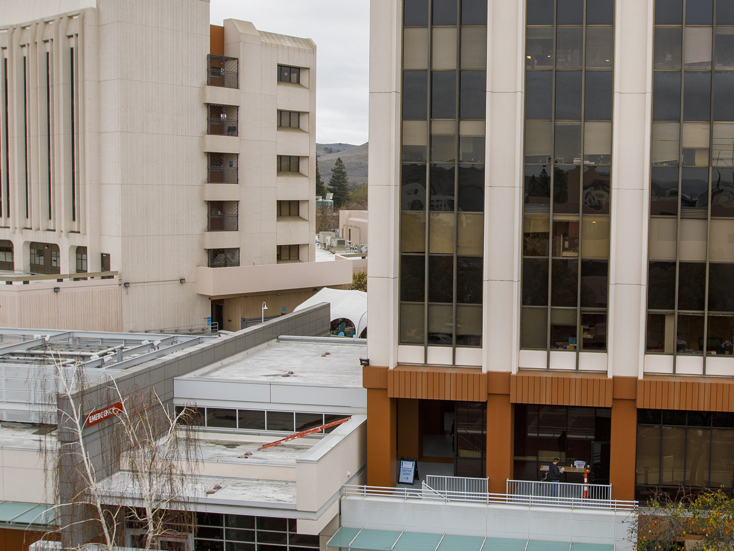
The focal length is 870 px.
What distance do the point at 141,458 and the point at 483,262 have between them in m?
13.3

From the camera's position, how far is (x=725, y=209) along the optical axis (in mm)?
29278

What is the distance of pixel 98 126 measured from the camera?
58.0 metres

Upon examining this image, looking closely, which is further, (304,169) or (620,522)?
(304,169)

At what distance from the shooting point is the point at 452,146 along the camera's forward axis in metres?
31.7

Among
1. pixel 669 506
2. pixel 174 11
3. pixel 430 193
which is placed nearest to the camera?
pixel 669 506

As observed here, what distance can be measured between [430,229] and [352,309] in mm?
27672

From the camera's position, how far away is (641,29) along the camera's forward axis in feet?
96.6

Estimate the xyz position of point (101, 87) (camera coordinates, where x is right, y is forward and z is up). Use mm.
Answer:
(-16214, 57555, 11835)

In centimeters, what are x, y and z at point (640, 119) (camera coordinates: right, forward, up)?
(979, 2964, 553)

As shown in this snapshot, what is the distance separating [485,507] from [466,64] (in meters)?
15.7

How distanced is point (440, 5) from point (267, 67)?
3340 centimetres

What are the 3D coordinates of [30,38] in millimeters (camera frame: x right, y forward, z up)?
(-22085, 62251, 15972)

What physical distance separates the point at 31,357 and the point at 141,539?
12319 mm

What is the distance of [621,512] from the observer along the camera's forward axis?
28.1m

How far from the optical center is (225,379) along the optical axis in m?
36.5

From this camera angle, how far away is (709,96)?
29.2m

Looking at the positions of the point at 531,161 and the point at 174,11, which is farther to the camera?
the point at 174,11

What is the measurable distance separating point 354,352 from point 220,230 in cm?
2295

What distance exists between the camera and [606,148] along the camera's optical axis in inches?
1187

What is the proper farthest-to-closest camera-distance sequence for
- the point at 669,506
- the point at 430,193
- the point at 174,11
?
the point at 174,11 > the point at 430,193 > the point at 669,506

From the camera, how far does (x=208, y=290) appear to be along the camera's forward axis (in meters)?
62.2
